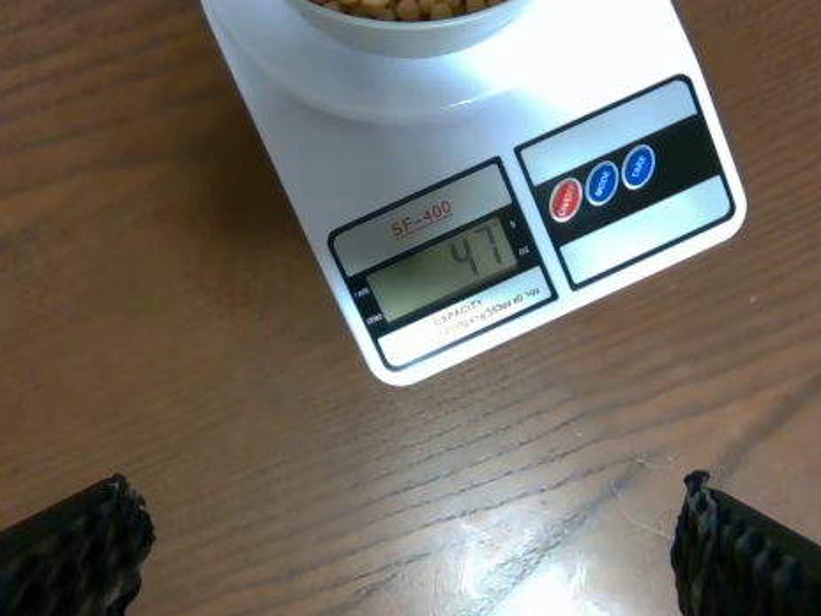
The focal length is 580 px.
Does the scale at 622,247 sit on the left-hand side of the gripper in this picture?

No

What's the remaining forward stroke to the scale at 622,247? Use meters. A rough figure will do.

Around 0.13 meters

